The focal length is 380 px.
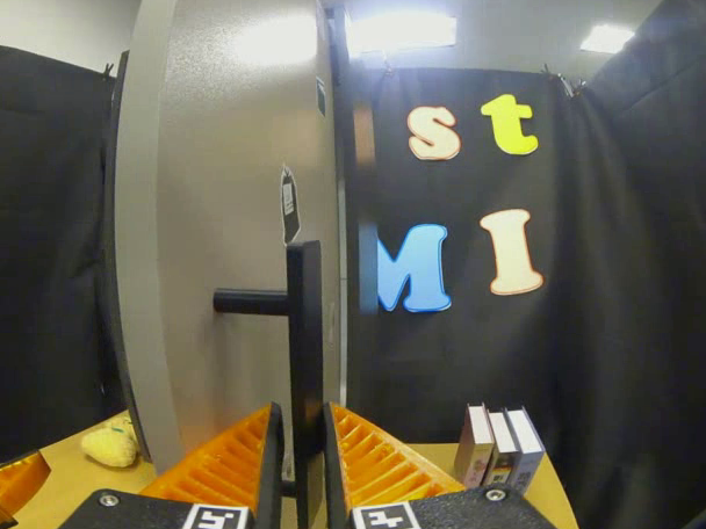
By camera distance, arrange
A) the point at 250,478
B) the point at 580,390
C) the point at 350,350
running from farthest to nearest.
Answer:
the point at 580,390 → the point at 350,350 → the point at 250,478

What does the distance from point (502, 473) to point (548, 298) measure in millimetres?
683

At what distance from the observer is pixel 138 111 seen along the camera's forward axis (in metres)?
0.079

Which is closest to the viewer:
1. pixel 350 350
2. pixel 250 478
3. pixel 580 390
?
pixel 250 478

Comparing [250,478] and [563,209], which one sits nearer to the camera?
[250,478]

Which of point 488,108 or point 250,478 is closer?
point 250,478

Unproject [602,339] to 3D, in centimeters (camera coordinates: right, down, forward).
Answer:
(66.3, 23.1, 80.3)

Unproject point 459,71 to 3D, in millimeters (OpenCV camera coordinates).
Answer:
(390, -731, 1074)

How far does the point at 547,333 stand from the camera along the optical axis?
3.126 ft

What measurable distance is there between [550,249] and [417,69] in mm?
787

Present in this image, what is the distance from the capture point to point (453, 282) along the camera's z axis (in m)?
1.008

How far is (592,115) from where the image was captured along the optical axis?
2.883 ft

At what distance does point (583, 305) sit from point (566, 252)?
18.6 cm

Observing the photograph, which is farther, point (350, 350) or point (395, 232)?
point (395, 232)

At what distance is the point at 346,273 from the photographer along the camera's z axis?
40.5 cm

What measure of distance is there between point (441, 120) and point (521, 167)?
0.300 m

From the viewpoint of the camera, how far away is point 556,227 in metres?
0.983

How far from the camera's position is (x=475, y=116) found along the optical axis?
1051 mm

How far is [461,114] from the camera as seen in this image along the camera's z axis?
3.465 ft

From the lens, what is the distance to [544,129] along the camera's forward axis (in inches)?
40.28

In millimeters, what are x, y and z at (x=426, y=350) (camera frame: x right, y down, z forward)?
(210, 273, 999)

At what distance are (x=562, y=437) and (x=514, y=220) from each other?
74.4 cm

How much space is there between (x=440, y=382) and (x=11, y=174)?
1.207 metres
